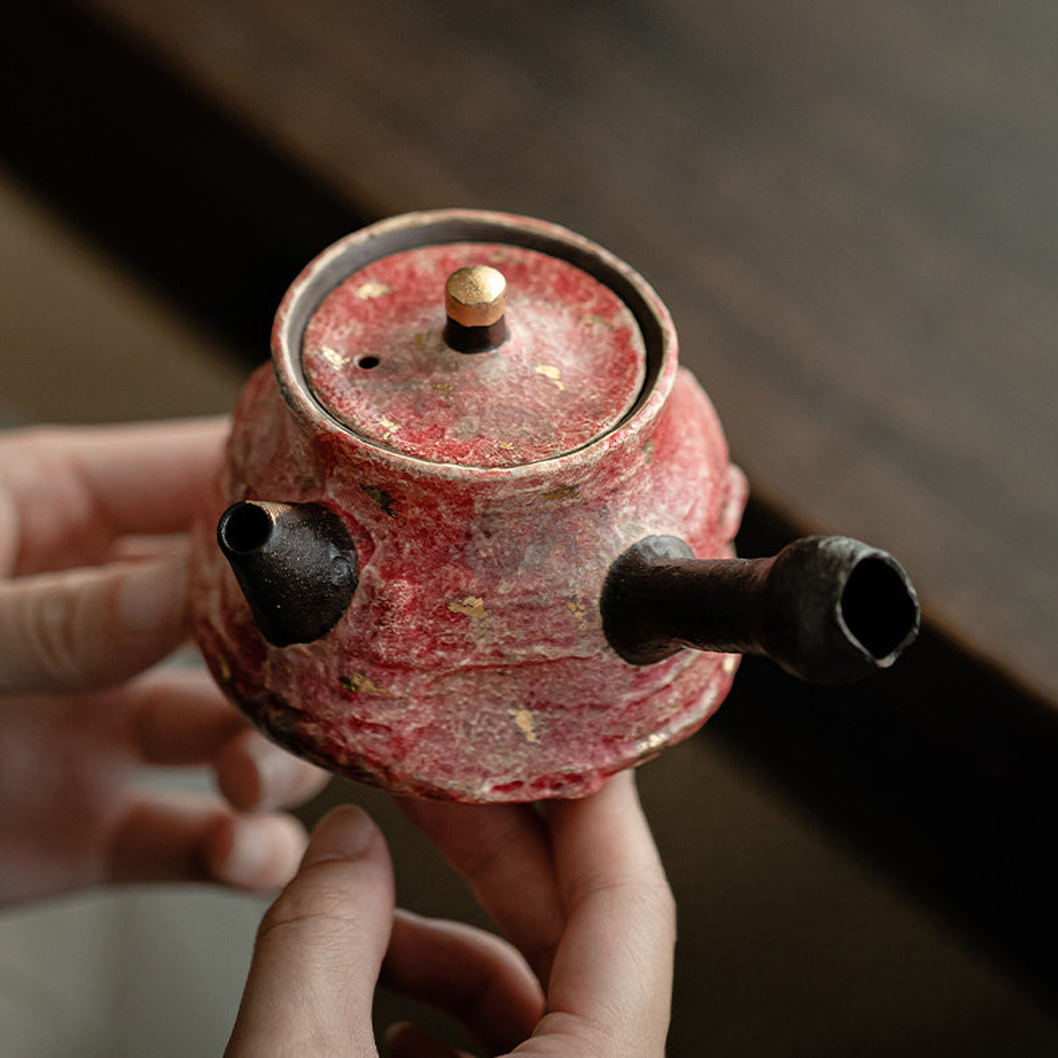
> Before I do anything, I need to know how wide the teapot near [501, 525] is. Give it in centimeters. Format: JSON
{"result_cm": 11.6}
> What's the span of the teapot lid along its longest direction? Give it in centimeters. Format: JSON
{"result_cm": 5.9}
> What's the depth to the teapot lid? Give it in centimeters. Format: JSON
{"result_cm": 31.6}
> Checking: how far is the teapot near [501, 525] from my camera right now? Give it in centimeters. Format: JSON
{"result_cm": 30.8}
